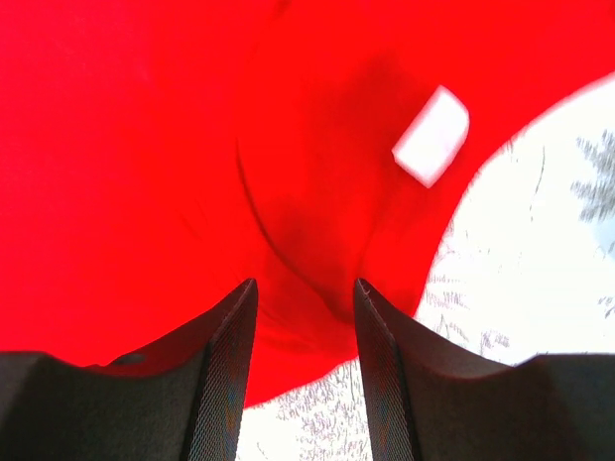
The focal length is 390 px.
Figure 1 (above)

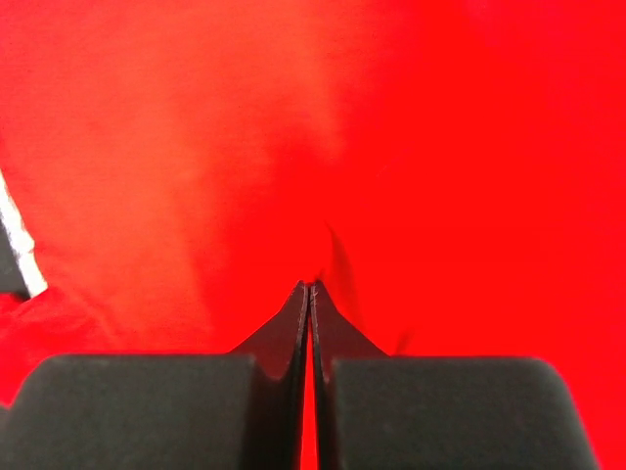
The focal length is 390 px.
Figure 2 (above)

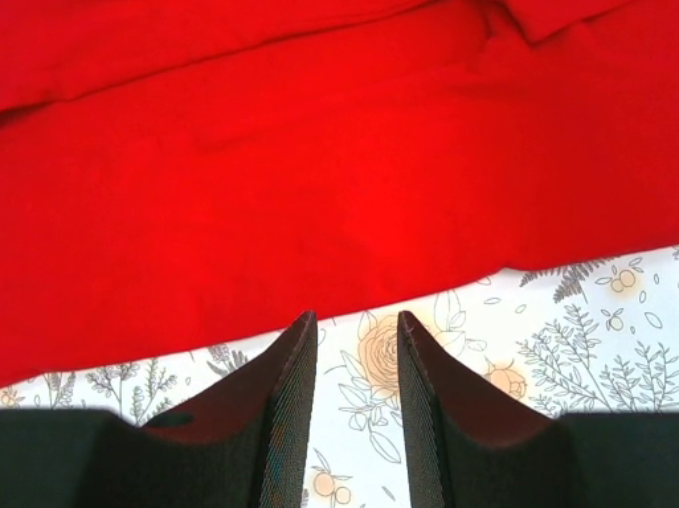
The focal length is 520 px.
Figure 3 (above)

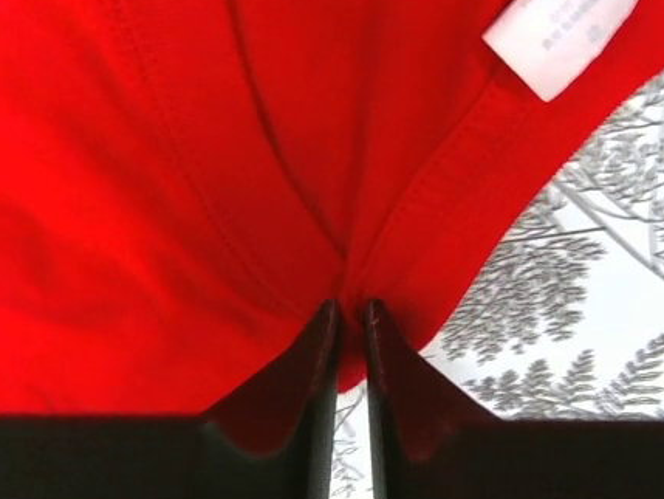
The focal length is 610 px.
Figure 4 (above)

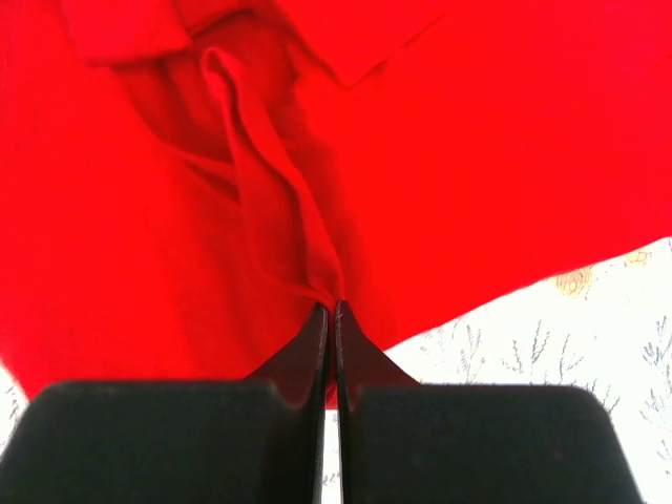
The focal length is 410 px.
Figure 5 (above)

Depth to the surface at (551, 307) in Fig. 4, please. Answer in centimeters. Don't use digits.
Fifteen centimetres.
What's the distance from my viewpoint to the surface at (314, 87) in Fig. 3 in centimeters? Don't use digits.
Twenty-nine centimetres.
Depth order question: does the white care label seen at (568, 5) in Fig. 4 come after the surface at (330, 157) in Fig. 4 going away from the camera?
No.
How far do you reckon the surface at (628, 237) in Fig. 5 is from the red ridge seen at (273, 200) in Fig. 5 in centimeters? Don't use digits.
Seventeen centimetres.
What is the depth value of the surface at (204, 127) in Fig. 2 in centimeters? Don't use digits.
Twenty-one centimetres.
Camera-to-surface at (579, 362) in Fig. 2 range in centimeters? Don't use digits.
Seventeen centimetres.
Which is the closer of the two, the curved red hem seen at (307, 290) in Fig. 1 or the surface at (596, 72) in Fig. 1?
The surface at (596, 72) in Fig. 1.
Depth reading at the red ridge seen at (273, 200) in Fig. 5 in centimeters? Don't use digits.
Sixteen centimetres.
